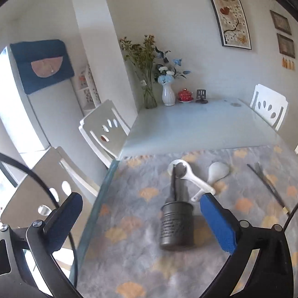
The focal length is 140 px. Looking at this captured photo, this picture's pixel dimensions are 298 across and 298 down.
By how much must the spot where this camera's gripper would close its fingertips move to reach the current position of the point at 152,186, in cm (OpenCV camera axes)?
(1.8, 6.7, 26.3)

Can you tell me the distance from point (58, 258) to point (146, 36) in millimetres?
1150

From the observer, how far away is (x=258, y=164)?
0.362 m

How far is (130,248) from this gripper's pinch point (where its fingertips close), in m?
0.216

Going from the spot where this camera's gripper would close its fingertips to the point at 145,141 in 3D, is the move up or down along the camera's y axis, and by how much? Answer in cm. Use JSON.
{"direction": "up", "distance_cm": 7.2}

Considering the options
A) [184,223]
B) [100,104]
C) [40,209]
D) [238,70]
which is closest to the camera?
[184,223]

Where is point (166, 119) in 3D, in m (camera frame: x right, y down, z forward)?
(0.098, -0.161, 0.767)

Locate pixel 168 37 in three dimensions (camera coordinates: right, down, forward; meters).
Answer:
(0.148, -0.766, 0.742)

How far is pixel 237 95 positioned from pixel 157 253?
1.171 meters

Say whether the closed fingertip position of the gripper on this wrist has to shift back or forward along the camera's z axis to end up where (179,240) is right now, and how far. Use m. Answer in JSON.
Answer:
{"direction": "forward", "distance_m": 0.079}

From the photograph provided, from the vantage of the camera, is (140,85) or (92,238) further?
(140,85)

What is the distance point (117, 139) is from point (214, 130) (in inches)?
19.82

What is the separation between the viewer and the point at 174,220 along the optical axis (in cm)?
23.7

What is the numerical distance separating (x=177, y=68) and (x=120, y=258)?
3.472 feet

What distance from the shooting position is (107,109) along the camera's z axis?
0.759 m

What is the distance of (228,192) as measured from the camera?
319mm

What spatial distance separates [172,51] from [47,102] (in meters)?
0.931

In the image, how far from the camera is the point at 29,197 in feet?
0.899

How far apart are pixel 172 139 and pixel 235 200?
35.7cm

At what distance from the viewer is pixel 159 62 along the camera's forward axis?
0.856 m

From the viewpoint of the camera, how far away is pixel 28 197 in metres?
0.270

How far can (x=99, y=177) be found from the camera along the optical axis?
1.374 metres

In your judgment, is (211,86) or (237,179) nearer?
(237,179)

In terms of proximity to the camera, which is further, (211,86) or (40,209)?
(211,86)

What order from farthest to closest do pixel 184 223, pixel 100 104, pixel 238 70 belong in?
1. pixel 238 70
2. pixel 100 104
3. pixel 184 223

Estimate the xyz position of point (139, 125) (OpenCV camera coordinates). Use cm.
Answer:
(-4.9, -13.0, 76.8)

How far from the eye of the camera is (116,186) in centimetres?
41.0
